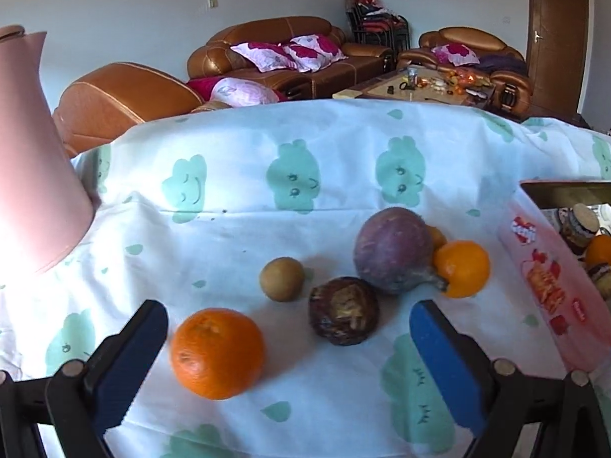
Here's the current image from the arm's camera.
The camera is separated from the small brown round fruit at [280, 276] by seven inches.
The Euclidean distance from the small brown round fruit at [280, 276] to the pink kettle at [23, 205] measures nine inches.
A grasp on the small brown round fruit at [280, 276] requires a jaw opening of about one inch.
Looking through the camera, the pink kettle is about eight inches away.
